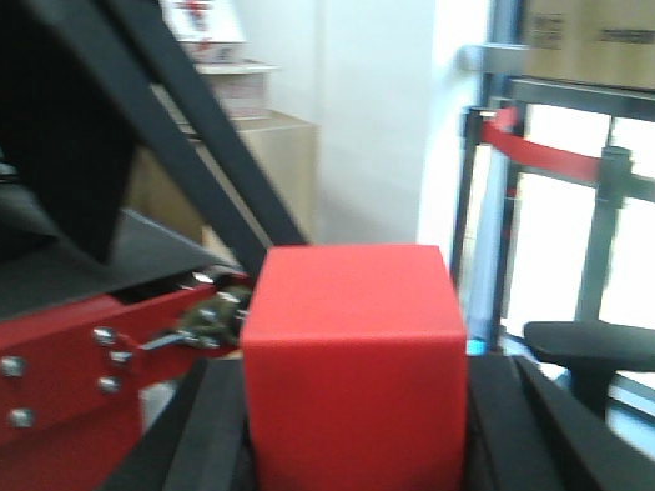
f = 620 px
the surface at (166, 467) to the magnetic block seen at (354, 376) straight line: 2.8 cm.
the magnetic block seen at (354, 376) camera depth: 9.2 cm.
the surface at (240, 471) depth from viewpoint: 9.5 cm.
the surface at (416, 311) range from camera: 9.3 cm.
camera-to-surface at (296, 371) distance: 9.1 cm.
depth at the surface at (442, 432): 9.5 cm.
